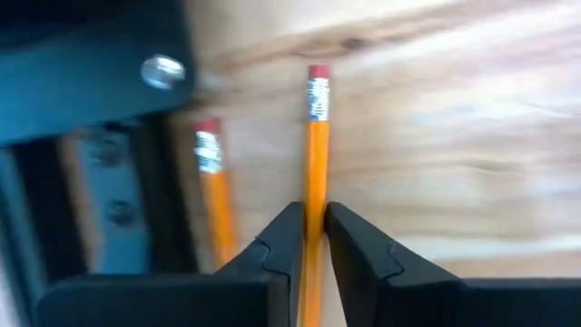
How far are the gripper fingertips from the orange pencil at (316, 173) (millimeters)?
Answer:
Roughly 17 mm.
